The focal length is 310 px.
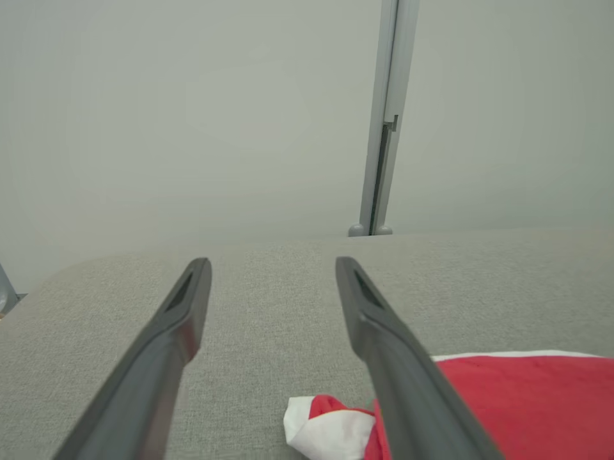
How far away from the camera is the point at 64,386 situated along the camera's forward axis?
23.4 cm

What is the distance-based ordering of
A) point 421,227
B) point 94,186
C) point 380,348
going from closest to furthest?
point 380,348
point 94,186
point 421,227

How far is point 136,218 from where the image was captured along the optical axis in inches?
29.10

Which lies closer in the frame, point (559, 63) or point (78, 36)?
point (78, 36)

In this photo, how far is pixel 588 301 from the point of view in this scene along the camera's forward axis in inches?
13.28

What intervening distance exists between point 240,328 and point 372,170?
575 millimetres

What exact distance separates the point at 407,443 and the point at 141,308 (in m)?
0.335

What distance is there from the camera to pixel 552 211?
861 millimetres

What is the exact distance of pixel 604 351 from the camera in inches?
10.84

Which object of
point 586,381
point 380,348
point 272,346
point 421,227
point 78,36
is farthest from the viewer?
point 421,227

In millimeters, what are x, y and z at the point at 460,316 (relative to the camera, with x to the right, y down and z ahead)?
(148, 85, 311)

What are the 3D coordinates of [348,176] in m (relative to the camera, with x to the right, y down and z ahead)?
(0.097, -0.128, 0.765)

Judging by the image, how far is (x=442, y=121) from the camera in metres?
0.721

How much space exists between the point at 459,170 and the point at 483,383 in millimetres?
676

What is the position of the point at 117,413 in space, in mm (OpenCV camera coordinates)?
(-34, 33, 51)

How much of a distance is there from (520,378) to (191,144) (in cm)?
68.3

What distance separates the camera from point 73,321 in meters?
0.309

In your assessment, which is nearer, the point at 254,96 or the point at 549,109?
the point at 254,96

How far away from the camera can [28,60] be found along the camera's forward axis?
56.4 cm

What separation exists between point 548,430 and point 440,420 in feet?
0.601

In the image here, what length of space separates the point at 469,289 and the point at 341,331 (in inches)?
6.35

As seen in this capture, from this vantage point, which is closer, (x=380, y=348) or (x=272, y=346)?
(x=380, y=348)

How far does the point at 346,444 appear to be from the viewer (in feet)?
0.594
